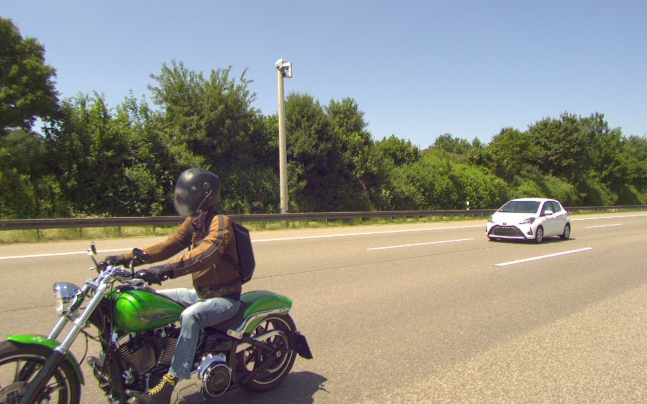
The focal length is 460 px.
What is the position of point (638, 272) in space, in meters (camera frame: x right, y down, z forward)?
(6.40, 1.38, 10.11)

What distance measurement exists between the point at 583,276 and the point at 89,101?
2310 cm

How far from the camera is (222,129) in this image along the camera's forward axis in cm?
2675

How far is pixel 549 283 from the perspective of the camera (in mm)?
8465

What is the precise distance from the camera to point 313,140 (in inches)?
1190

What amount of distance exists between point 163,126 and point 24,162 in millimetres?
7248

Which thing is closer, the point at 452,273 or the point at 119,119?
the point at 452,273

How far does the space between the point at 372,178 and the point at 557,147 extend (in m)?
36.6

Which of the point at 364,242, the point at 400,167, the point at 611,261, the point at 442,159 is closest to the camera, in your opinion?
the point at 611,261

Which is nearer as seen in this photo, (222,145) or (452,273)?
(452,273)

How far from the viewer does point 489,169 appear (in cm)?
5027

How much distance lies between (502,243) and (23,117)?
20.9 meters

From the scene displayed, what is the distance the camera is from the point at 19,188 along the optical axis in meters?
18.5

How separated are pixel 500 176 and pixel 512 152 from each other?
27.5 feet

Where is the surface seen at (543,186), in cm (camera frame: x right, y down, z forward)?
(2530, -178, 5613)

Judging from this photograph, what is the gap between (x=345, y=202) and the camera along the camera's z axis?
3226cm

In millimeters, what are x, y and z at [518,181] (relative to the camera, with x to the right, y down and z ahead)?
(21710, -2189, 54115)

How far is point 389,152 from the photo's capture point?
39.9 metres

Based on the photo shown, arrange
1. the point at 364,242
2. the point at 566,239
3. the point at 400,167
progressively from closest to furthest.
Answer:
1. the point at 364,242
2. the point at 566,239
3. the point at 400,167

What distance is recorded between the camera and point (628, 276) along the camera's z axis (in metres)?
9.45

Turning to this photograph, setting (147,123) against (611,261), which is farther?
(147,123)

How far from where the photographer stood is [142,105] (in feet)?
74.5

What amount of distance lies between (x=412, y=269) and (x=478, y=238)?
8.73 meters
